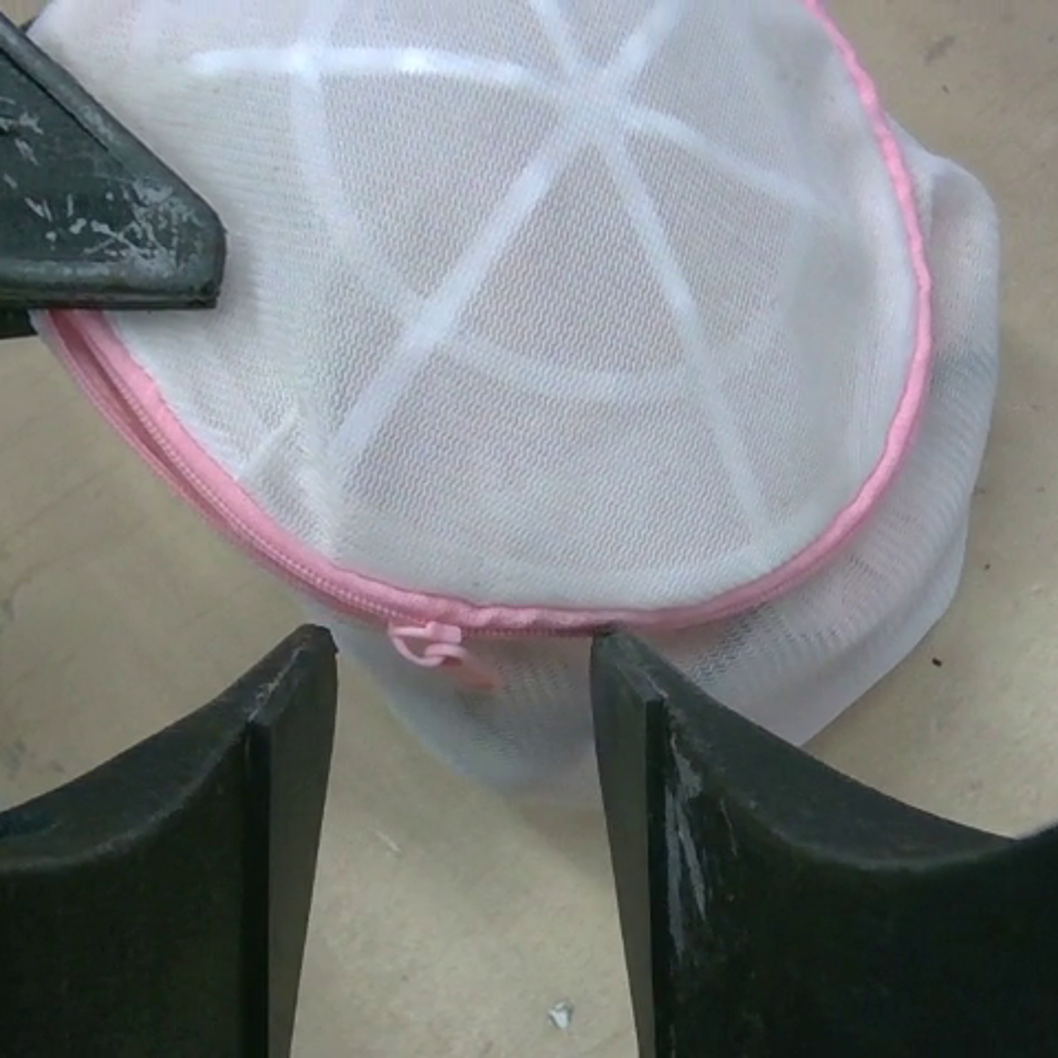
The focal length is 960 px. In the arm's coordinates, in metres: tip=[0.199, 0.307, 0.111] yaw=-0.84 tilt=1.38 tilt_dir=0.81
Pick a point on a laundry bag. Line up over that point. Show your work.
Laundry bag: pixel (574, 395)
Where the gripper would land: (461, 642)
Error right in the picture ≈ 0.024 m
Error up in the picture ≈ 0.031 m
Picture right, in the arm's axes = (cos(yaw), sin(yaw)) = (cos(-0.84), sin(-0.84)) = (0.667, -0.745)
Picture up, in the arm's axes = (-sin(yaw), cos(yaw)) = (0.745, 0.667)
Move = error right × picture right + error up × picture up = 0.024 × (0.667, -0.745) + 0.031 × (0.745, 0.667) = (0.039, 0.003) m
Target = tip + move = (0.199, 0.307) + (0.039, 0.003) = (0.238, 0.310) m
Length of the move = √(0.039² + 0.003²) = 0.039 m
Lined up to begin with (within 0.02 m)? 0.039 ≥ 0.02, so no
